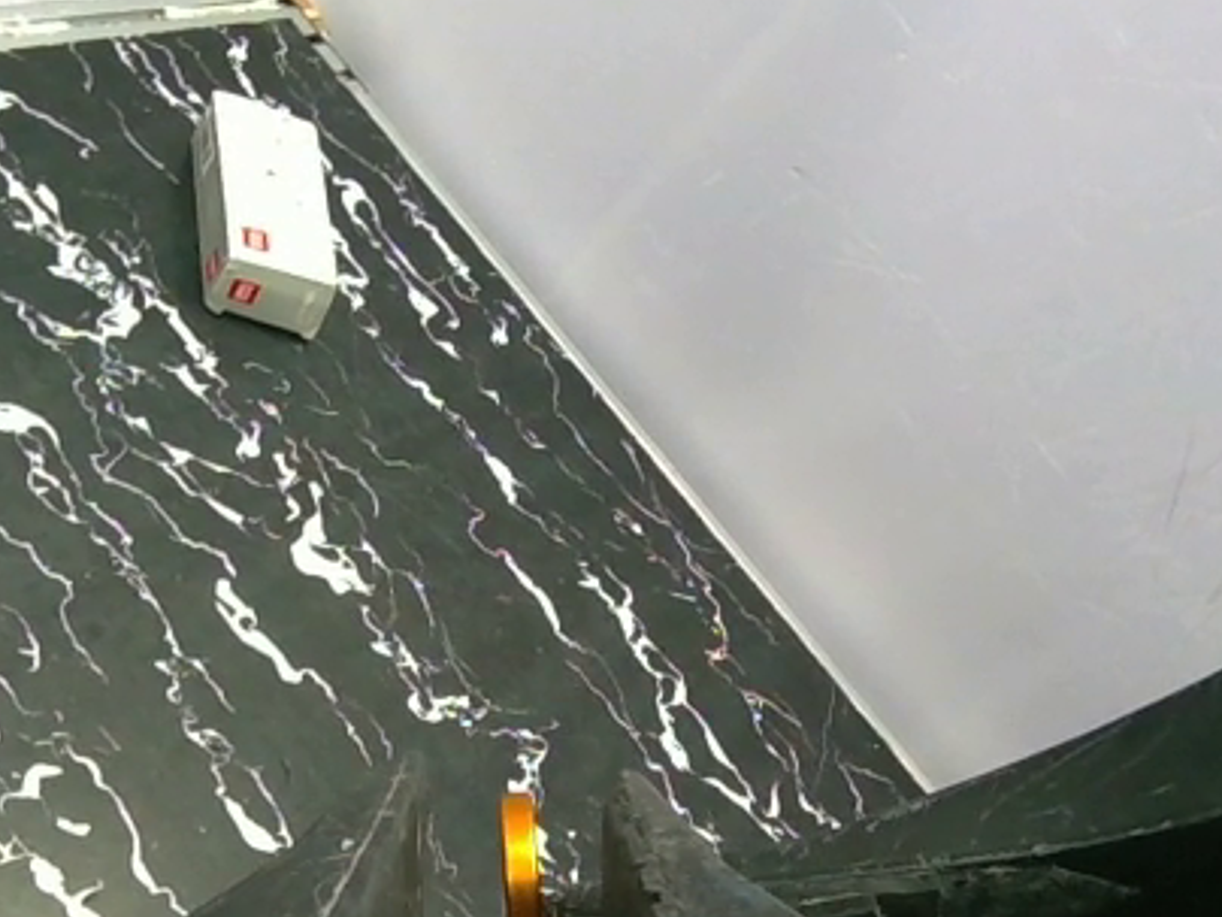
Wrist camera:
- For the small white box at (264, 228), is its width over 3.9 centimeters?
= Yes.
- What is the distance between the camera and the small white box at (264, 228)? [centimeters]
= 54.1
